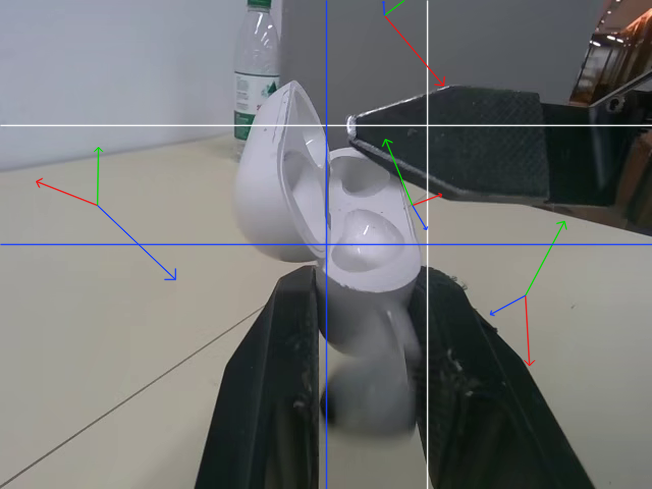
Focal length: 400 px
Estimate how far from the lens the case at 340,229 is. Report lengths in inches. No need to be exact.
3 in
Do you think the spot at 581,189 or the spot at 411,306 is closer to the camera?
the spot at 411,306
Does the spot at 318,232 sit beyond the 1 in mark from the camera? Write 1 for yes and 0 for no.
1
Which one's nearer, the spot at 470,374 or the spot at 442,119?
the spot at 470,374
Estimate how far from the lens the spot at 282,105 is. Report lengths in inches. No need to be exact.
3 in
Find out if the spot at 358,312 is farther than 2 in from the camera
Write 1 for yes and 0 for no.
1
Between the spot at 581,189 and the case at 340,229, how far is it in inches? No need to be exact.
3 in
